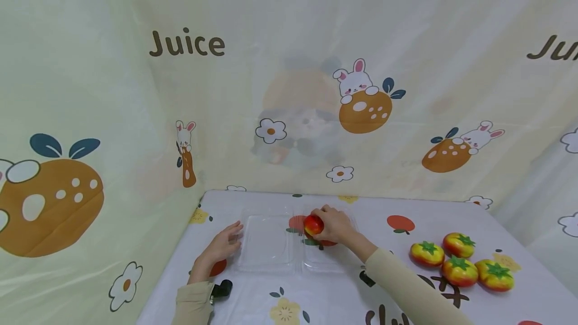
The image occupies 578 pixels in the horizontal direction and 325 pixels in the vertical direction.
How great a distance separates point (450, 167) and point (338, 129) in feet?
1.357

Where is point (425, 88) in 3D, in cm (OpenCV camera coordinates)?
(35.4, -20.0, 53.9)

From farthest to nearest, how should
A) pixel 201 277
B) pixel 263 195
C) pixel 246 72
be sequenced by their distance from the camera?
1. pixel 263 195
2. pixel 246 72
3. pixel 201 277

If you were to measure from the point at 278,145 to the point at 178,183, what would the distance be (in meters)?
0.299

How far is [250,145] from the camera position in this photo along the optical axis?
2.223ft

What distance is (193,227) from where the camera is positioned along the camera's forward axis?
2.254 feet

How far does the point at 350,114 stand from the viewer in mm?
585

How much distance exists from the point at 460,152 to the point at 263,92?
0.625 meters

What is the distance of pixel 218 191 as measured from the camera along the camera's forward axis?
2.736 ft

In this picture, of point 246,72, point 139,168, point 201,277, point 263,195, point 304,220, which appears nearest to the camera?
point 139,168

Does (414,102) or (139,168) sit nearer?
(139,168)

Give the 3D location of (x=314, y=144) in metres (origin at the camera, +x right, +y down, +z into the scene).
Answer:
(0.106, -0.060, 0.668)

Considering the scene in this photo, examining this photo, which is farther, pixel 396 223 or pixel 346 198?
pixel 346 198

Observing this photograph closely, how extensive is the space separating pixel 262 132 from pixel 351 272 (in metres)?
0.478

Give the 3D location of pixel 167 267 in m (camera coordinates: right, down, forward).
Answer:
(-0.285, 0.299, 0.566)

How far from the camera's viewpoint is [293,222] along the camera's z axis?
690 mm

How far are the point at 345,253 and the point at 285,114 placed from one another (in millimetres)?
461

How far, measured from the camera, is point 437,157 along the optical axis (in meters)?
0.705

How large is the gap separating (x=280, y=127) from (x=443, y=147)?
508mm

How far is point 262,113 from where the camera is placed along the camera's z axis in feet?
1.977

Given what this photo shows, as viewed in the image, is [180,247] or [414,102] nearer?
[414,102]

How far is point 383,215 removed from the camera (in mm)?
753

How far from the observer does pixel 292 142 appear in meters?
0.666
